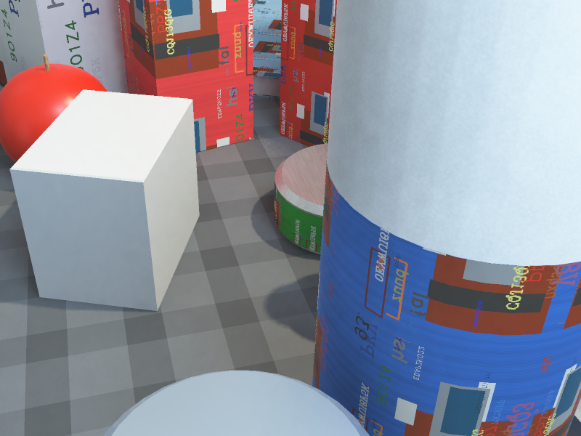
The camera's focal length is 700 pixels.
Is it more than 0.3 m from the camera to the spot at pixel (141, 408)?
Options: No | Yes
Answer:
No
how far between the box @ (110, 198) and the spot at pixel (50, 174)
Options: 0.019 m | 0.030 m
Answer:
0.030 m
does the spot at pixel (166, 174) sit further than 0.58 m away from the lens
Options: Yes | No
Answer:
No
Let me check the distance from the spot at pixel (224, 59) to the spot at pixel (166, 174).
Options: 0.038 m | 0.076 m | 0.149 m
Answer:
0.149 m
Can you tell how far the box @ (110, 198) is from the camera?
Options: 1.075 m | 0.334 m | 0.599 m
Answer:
0.334 m
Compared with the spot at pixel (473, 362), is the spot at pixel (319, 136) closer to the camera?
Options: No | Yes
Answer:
No
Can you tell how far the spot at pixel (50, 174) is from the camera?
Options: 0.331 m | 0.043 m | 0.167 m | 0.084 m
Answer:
0.331 m
